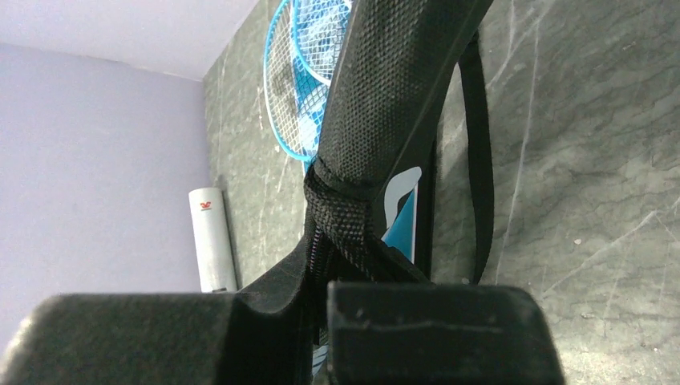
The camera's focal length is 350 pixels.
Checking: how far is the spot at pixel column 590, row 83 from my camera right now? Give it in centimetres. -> approximately 23.2 cm
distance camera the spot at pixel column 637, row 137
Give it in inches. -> approximately 8.4 in
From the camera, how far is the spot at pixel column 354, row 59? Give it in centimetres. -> approximately 7.2 cm
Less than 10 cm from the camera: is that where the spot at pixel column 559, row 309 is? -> no
